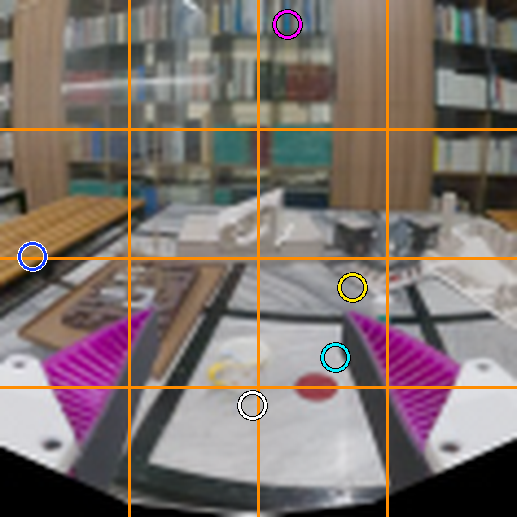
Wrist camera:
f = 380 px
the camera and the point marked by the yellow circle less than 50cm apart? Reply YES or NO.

NO

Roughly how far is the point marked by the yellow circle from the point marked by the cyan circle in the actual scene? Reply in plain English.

approx 38cm

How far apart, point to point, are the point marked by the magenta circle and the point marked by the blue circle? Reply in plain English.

Around 228cm.

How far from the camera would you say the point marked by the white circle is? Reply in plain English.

74cm or so.

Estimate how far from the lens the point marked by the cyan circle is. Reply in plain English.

Estimated at 89cm.

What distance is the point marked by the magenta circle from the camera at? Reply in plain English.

It's roughly 239cm from the lens.

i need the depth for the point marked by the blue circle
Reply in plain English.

That's 152cm.

